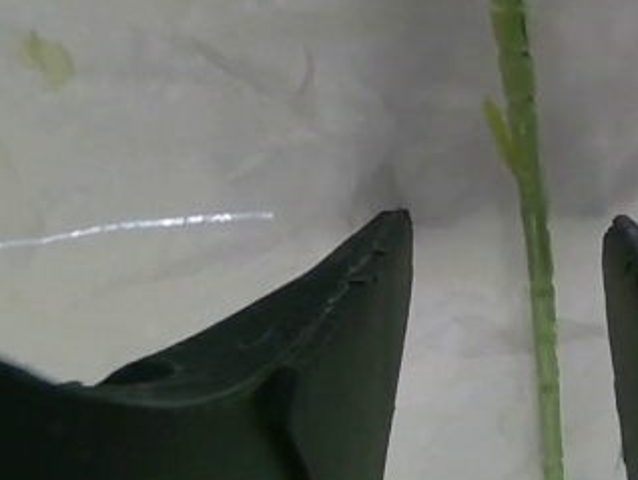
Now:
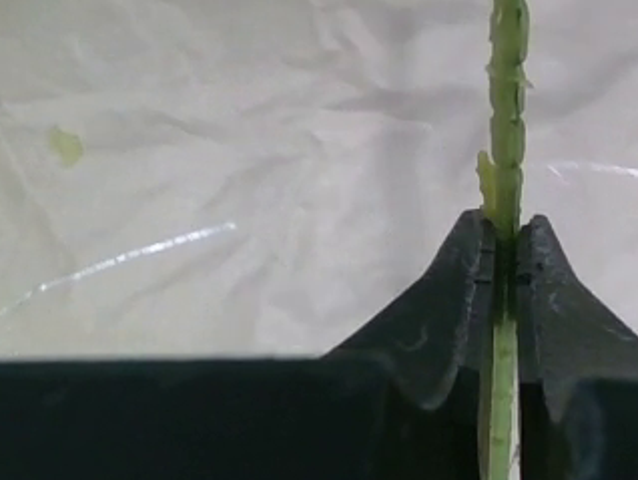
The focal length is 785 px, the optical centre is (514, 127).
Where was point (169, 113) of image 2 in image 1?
[207, 40]
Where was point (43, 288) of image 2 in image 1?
out of view
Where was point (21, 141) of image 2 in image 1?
out of view
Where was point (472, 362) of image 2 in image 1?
on the gripper
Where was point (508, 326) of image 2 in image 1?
on the gripper
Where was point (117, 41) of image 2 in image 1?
out of view
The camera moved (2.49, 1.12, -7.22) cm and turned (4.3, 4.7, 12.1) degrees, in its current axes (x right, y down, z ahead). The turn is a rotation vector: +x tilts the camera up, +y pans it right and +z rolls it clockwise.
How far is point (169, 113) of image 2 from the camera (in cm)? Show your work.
Same point in image 1: (207, 40)
Lens distortion: small
Without the rotation = (207, 40) rotated by (-4.3, -4.7, -12.1) degrees = (126, 172)
Shift in y = 172 - 113 = 59 px
Pixels from centre = 172 - 127 = 45 px
Depth = (focal length × move down - pixels from centre × move ahead) / shift = (785 × 1.12 - 45 × (-7.22)) / 59 = (879.2 - (-324.9)) / 59 = 1204.1 / 59 = 20.4 cm
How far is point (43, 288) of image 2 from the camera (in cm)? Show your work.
Same point in image 1: out of view, so can't triangulate
Depth by eye ≈ 20.7 cm
